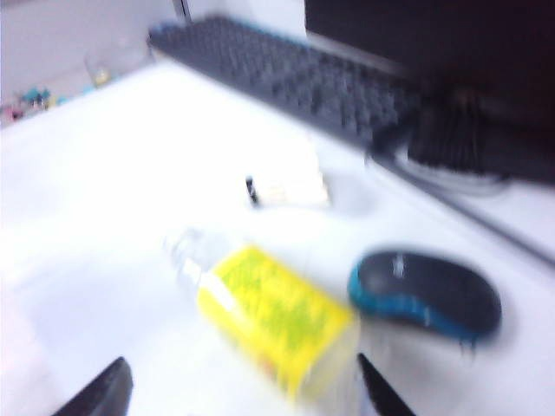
Q: Starting from the centre of the picture, which direction leads toward the mouse, right or left?
A: right
Q: In the camera view, is neither 'the gripper is left of the mouse' nor 'the mouse is right of the gripper' false?
A: yes
